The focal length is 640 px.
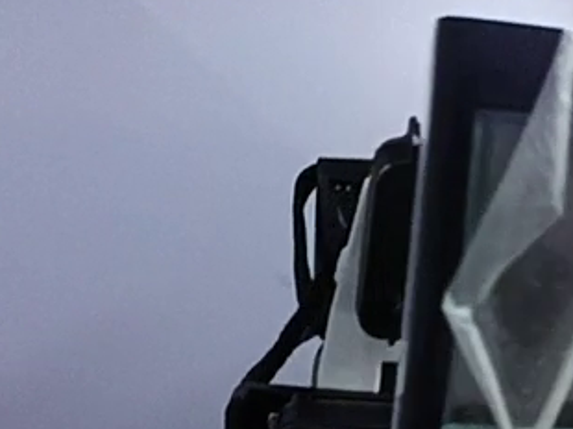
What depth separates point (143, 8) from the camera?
2.398ft

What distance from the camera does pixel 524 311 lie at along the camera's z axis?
0.065 m

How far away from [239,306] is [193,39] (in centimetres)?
31.5

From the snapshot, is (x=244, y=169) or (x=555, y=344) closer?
(x=555, y=344)

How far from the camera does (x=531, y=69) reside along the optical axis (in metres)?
0.064

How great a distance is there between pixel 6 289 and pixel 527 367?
80.3 centimetres

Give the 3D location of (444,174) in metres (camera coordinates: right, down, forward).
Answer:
(0.017, -0.004, 0.067)

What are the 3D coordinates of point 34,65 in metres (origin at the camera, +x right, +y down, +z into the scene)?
(-0.323, -0.185, 0.749)

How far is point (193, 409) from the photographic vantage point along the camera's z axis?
2.435ft

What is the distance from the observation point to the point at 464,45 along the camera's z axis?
66 millimetres

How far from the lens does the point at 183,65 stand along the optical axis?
2.391ft

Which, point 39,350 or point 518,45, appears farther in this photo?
point 39,350

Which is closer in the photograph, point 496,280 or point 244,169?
point 496,280

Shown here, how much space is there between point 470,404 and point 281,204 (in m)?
0.658

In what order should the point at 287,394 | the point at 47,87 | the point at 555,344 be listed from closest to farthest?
1. the point at 555,344
2. the point at 287,394
3. the point at 47,87

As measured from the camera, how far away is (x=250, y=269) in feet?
2.394

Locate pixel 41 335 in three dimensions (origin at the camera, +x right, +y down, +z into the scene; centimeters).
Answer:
(-31.4, 15.1, 76.0)

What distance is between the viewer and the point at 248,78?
722 millimetres

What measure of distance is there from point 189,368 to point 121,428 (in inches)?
4.95

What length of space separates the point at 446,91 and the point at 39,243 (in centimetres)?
76.4

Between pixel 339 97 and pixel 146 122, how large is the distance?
22.8cm

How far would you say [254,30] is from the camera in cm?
71.9

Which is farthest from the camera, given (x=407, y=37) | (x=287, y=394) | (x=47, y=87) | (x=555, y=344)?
(x=47, y=87)
